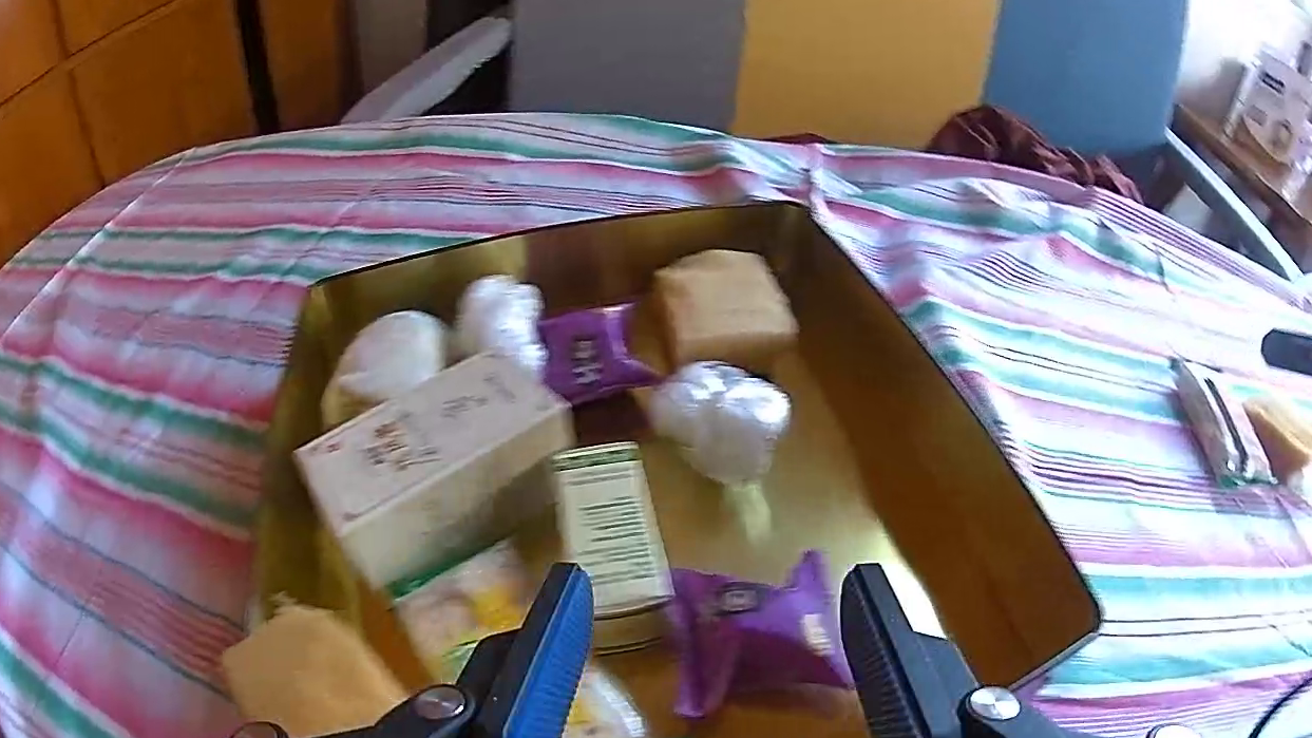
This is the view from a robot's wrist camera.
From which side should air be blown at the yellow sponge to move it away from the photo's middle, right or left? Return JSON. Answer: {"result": "right"}
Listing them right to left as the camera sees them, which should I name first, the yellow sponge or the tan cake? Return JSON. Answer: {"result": "the tan cake"}
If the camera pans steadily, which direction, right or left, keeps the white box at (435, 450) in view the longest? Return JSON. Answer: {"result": "left"}
